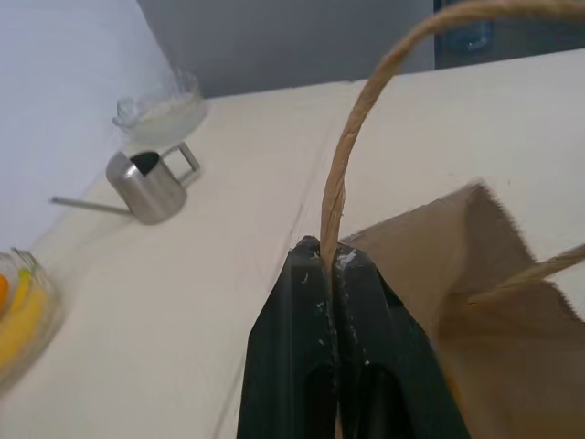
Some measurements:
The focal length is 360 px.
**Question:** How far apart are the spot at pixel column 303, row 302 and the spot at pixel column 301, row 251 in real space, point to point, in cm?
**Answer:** 1.9 centimeters.

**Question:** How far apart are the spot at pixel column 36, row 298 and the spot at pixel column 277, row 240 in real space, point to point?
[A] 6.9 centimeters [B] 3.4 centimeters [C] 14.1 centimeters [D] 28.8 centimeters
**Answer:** [D] 28.8 centimeters

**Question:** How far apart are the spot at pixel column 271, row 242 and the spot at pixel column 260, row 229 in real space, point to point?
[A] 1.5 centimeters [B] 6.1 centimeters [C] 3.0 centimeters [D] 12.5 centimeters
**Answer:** [C] 3.0 centimeters

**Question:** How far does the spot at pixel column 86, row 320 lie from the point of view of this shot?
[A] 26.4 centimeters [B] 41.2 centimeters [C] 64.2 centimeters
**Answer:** [B] 41.2 centimeters

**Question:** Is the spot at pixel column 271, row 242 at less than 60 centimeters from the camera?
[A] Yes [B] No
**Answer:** [A] Yes

